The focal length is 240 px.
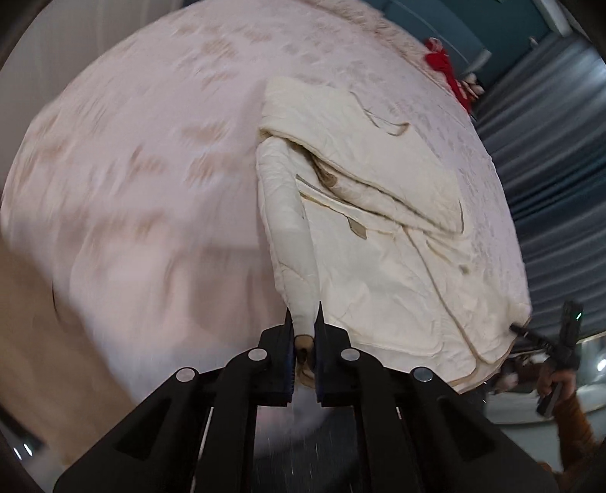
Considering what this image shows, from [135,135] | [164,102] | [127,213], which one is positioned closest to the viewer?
[127,213]

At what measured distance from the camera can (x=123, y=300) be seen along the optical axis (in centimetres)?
18.1

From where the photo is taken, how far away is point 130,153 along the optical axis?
0.22 m

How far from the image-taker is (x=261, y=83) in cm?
37.3

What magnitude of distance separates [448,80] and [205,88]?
178.0 cm

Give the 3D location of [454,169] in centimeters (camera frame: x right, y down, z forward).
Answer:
(50.4, -25.8, 63.9)

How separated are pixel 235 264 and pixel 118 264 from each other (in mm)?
131

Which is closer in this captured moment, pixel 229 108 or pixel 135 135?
pixel 135 135

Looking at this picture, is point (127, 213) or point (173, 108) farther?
point (173, 108)

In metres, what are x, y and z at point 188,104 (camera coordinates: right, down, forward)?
(-0.176, -0.218, 0.285)

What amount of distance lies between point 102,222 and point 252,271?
0.19 meters

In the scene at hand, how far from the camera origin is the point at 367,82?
57.7 centimetres

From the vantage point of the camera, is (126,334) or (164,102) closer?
(126,334)

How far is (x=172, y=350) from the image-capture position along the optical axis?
0.620 feet

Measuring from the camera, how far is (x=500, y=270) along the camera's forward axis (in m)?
0.60

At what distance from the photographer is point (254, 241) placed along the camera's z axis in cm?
26.6

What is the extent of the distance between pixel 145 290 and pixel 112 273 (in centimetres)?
4.3

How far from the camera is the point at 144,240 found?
0.682ft

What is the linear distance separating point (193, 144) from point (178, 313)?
0.21m

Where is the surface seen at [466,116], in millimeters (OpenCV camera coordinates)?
(1162, -928, 1195)

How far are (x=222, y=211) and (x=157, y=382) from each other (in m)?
0.20

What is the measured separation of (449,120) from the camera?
0.88 m

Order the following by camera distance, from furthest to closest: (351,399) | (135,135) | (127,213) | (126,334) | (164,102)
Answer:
(164,102) > (135,135) > (127,213) > (126,334) > (351,399)
